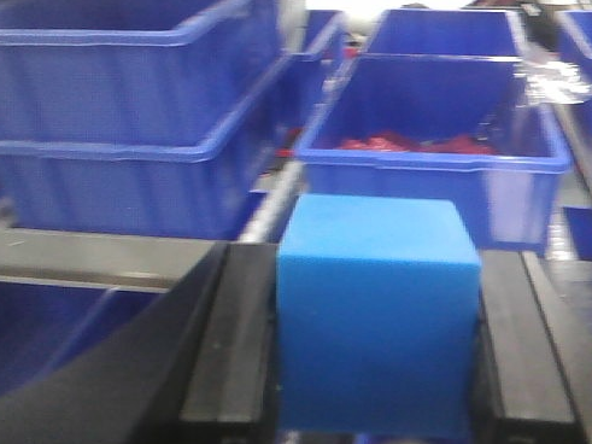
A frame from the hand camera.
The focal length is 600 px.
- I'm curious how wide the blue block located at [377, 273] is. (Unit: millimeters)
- 33 millimeters
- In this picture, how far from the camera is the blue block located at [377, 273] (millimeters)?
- 97 millimeters
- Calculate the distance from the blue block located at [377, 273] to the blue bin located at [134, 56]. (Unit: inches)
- 27.8 inches
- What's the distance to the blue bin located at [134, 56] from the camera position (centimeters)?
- 72.9 centimeters
